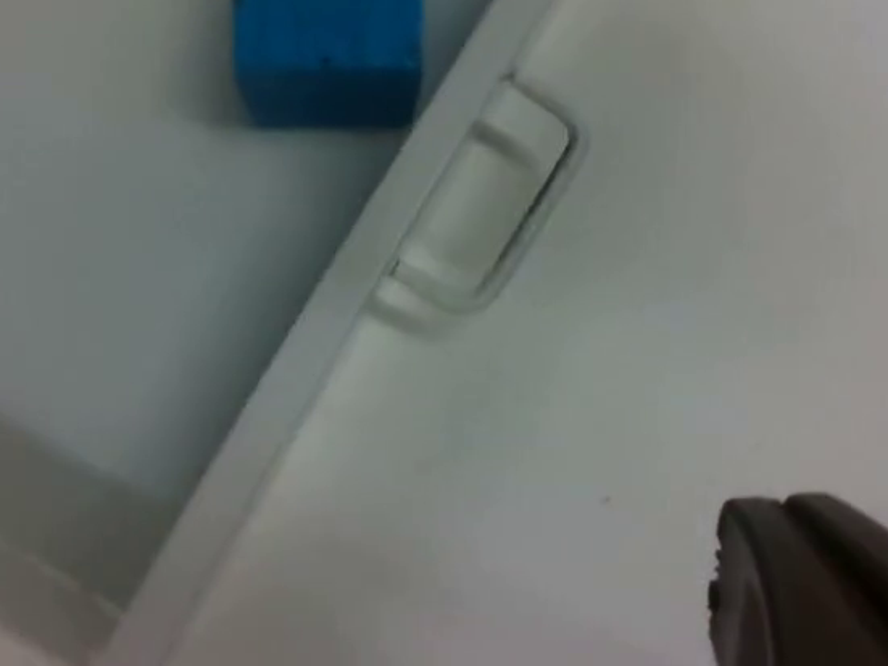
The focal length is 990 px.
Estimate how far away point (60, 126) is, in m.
0.32
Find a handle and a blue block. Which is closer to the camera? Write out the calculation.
Handle: pixel (482, 208), depth ~ 30.2 cm
Blue block: pixel (326, 4), depth ~ 26.7 cm
Depths: 26.7 < 30.2
Closer to the camera: blue block
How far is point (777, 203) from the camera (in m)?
0.30
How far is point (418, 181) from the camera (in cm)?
30.1
